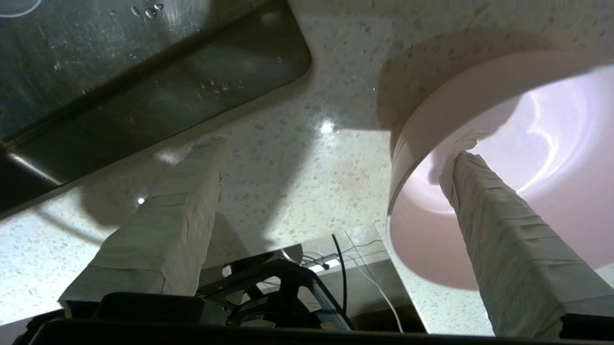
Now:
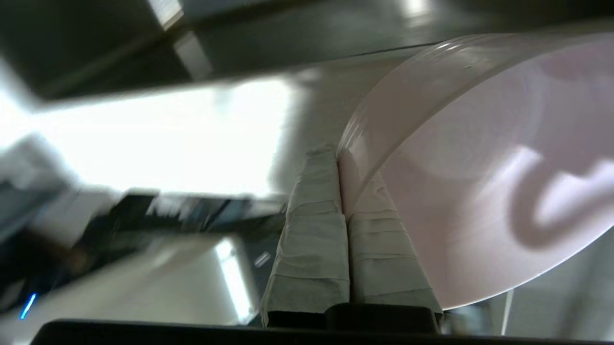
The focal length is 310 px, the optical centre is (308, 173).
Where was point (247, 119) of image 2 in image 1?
[39, 257]
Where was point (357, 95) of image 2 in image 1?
[104, 216]
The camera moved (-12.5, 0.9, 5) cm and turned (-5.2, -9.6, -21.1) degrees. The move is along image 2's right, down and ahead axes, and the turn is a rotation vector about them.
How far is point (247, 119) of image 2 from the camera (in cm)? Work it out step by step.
In image 1: (39, 257)
Lens distortion: small
Without the rotation = (39, 257) rotated by (5.2, 9.6, 21.1) degrees = (114, 140)
Parallax in x = 114 − 247 = -133 px
Pixels from centre = 114 − 308 = -194 px
Depth = (focal length × move right − pixels from centre × move ahead) ÷ parallax = (310 × (-12.5) − (-194) × 5) ÷ (-133) = (-3875 − (-970)) ÷ (-133) = -2905 ÷ (-133) = 21.8 cm
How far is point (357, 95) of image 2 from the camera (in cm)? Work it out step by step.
In image 1: (104, 216)
Lens distortion: small
Without the rotation = (104, 216) rotated by (5.2, 9.6, 21.1) degrees = (174, 125)
Parallax in x = 174 − 357 = -183 px
Pixels from centre = 174 − 308 = -134 px
Depth = (focal length × move right − pixels from centre × move ahead) ÷ parallax = (310 × (-12.5) − (-134) × 5) ÷ (-183) = (-3875 − (-670)) ÷ (-183) = -3205 ÷ (-183) = 17.5 cm
